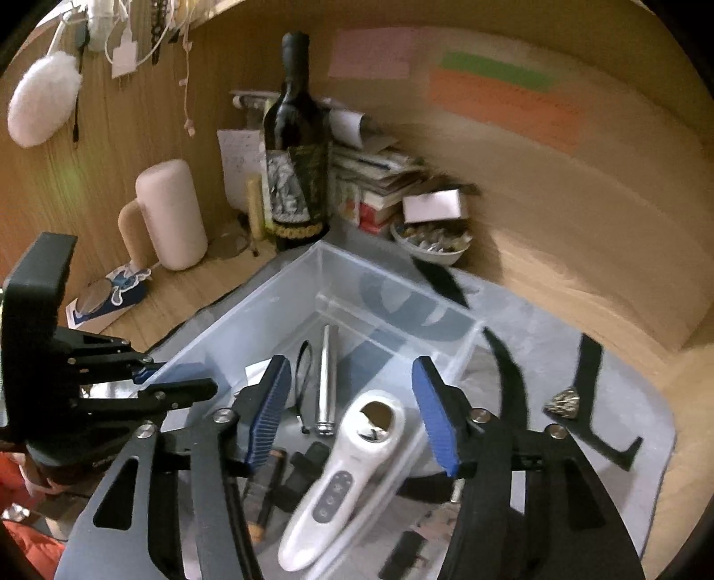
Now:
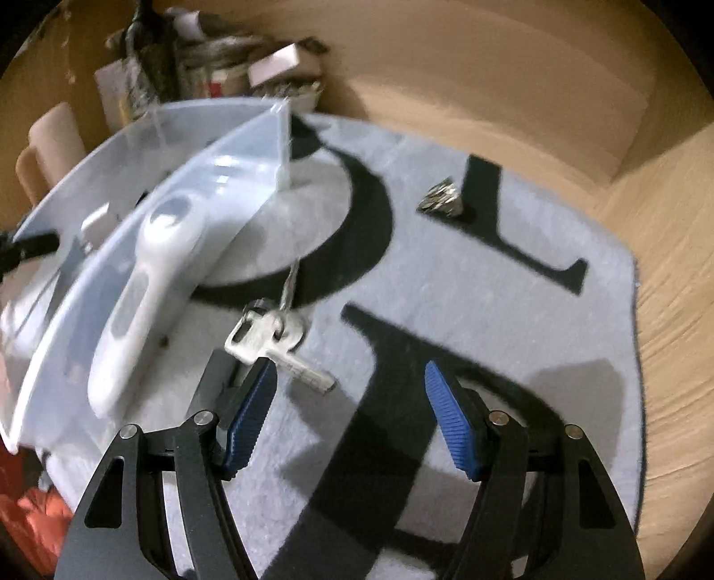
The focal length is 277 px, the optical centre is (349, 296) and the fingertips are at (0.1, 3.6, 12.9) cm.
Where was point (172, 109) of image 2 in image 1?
[342, 257]
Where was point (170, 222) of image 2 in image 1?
[374, 427]
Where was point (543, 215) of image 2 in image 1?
[624, 399]
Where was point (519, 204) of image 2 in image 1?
[610, 389]
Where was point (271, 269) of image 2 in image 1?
[443, 469]
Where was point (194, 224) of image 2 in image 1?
[397, 434]
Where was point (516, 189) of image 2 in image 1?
[610, 371]
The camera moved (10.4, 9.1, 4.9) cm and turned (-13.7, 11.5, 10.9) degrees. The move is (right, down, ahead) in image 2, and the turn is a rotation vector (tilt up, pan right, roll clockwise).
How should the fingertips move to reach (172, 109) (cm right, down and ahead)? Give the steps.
Same point in image 1: (342, 257)
Lens distortion: too large to triangulate
Depth: about 17.1 cm
Right of the camera: about -16.4 cm
Down from the camera: about -17.3 cm
Offset = (right, down, depth) - fingertips = (-16.4, -17.3, 17.1) - (0.1, 3.6, 12.9) = (-16.5, -20.9, 4.2) cm
Would the fingertips close on that exact spot? no
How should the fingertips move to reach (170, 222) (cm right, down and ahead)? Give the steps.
Same point in image 1: (374, 427)
Lens distortion: too large to triangulate
Depth: about 13.5 cm
Right of the camera: about -10.6 cm
Down from the camera: about -4.4 cm
Offset = (right, down, depth) - fingertips = (-10.6, -4.4, 13.5) - (0.1, 3.6, 12.9) = (-10.7, -8.0, 0.6) cm
Would the fingertips close on that exact spot? no
